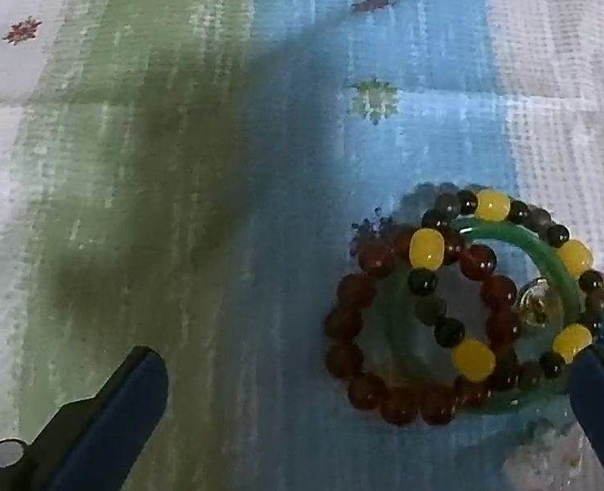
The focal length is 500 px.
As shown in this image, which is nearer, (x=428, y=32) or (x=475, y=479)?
(x=475, y=479)

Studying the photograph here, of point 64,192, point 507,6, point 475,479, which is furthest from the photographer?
point 507,6

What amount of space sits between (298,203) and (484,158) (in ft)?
0.257

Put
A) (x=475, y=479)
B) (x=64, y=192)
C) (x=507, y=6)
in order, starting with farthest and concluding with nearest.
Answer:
(x=507, y=6)
(x=64, y=192)
(x=475, y=479)

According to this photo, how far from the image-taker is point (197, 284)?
18.2cm

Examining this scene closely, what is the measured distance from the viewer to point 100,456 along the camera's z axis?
82mm

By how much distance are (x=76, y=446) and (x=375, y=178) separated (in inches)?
5.86

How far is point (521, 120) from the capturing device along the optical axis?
0.198 m

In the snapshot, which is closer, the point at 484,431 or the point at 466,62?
the point at 484,431

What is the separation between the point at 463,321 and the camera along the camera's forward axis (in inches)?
6.62

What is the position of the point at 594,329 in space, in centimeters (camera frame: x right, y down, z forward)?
(10.3, 3.2, 15.4)

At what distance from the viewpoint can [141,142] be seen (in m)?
0.199

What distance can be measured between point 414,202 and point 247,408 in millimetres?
99

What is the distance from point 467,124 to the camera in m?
0.198

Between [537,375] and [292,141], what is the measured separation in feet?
0.420

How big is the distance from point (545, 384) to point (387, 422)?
56mm

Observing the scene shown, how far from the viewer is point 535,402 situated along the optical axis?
161 millimetres

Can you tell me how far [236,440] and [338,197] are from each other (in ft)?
0.322

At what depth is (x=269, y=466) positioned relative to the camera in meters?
0.162

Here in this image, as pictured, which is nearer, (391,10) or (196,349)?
(196,349)

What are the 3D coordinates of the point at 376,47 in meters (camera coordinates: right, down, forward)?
(0.032, -0.088, 0.208)

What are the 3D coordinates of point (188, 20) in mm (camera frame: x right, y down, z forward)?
(-57, -106, 218)

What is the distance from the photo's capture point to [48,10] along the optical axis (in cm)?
22.3
